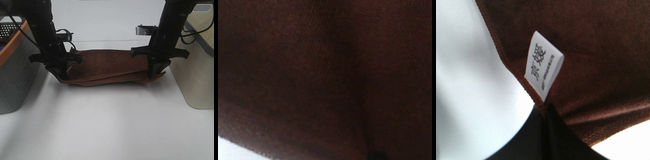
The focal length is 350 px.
measured distance the surface at 306,14 to the surface at 371,49:
3.2 centimeters
depth reading for the surface at 371,49:
15.2 centimeters
measured depth of the surface at 293,29:
14.8 centimeters
